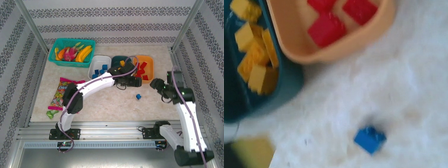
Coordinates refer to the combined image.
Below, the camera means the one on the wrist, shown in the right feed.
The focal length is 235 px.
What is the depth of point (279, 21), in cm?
33.5
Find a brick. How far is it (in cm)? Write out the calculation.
Position in the image: (369, 139)
Edge pixels: (357, 131), (381, 145)
Size in the image = √((381 - 357)² + (145 - 131)²) = 28 px
Real size ≈ 3.5 cm
Depth = focal length · real size / size in the image = 235 · 3.5 / 28 = 29.4 cm
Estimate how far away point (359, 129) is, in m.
0.299
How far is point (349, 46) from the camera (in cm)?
29.1
